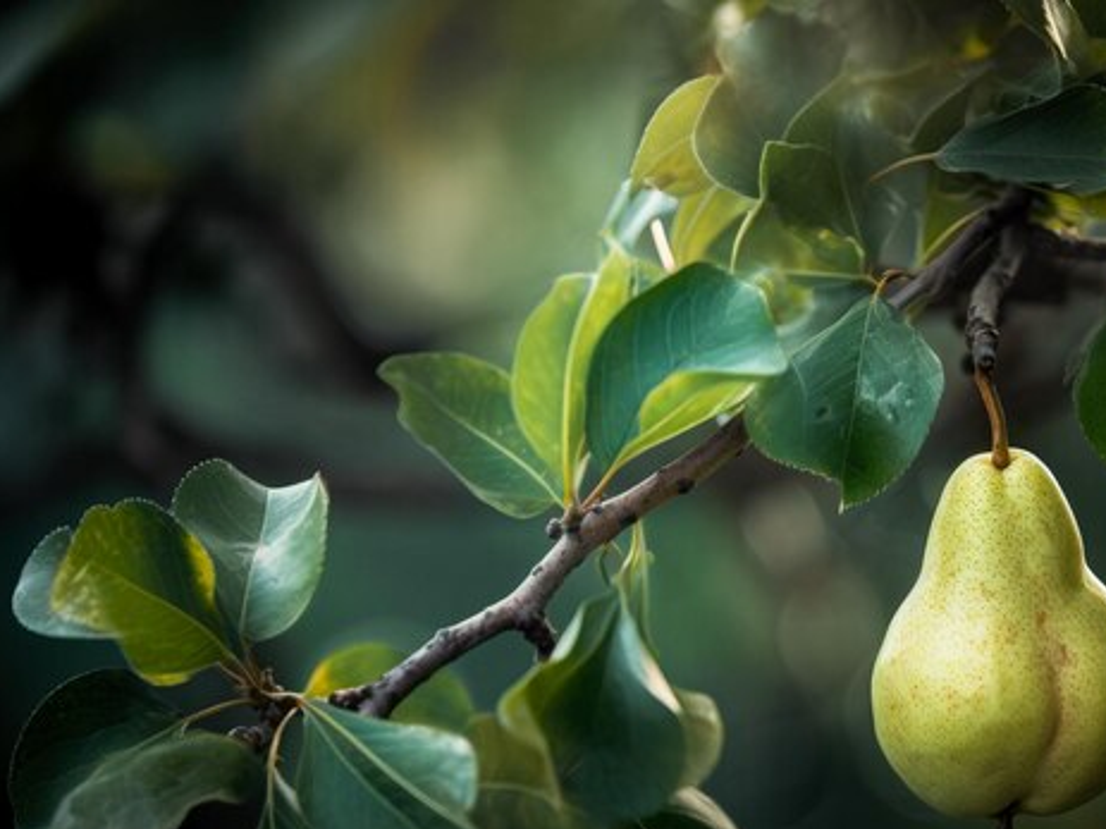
Report the depth value at the pear @ [1006, 655]. Answer in a sentence.
Answer: It's 65.9 centimetres away.
Between the pear @ [1006, 655] and the branch @ [545, 574], how far is it? Answer in a sentence.
Answer: I'd say 12.8 centimetres.
